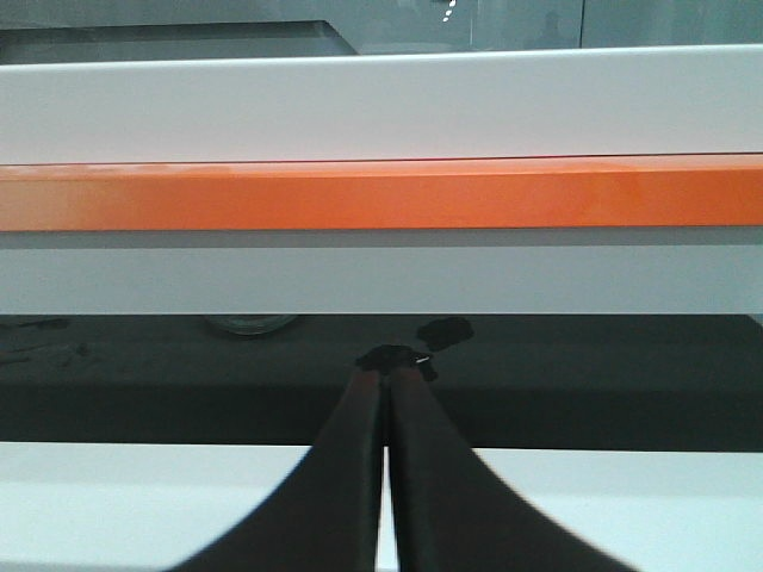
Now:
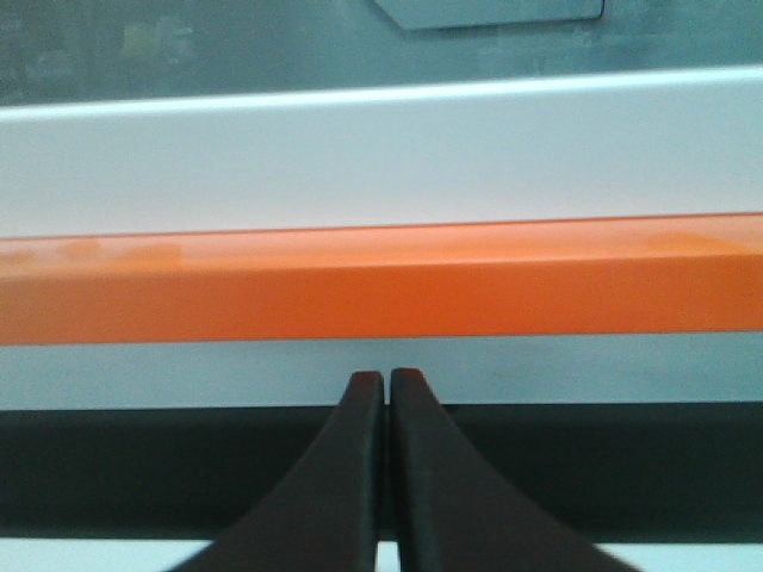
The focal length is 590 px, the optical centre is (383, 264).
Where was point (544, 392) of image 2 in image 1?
[496, 300]
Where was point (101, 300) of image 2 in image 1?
[169, 195]
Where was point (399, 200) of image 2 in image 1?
[389, 138]
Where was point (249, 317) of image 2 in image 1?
[276, 211]
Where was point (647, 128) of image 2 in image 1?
[563, 86]
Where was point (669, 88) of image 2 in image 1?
[576, 57]
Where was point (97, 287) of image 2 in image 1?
[167, 184]
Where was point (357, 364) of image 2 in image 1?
[352, 272]
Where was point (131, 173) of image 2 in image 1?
[195, 111]
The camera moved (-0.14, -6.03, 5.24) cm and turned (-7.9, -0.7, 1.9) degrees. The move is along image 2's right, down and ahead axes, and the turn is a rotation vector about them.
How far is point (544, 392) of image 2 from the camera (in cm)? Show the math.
In image 1: (496, 300)
Lens distortion: small
Corrected for the turn = (496, 300) rotated by (7.9, 0.7, -1.9) degrees = (503, 215)
Shift in y = 215 - 392 = -177 px
Pixels from centre = 215 - 264 = -49 px
Depth = (focal length * move down - pixels from centre * move ahead) / shift = (590 * (-6.03) - (-49) * 5.24) / (-177) = (-3557.7 - (-256.76)) / (-177) = -3300.94 / (-177) = 18.6 cm
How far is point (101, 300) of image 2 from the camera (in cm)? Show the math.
In image 1: (169, 195)
Lens distortion: small
Corrected for the turn = (169, 195) rotated by (7.9, 0.7, -1.9) degrees = (168, 118)
Shift in y = 118 - 300 = -182 px
Pixels from centre = 118 - 264 = -146 px
Depth = (focal length * move down - pixels from centre * move ahead) / shift = (590 * (-6.03) - (-146) * 5.24) / (-182) = (-3557.7 - (-765.04)) / (-182) = -2792.66 / (-182) = 15.3 cm
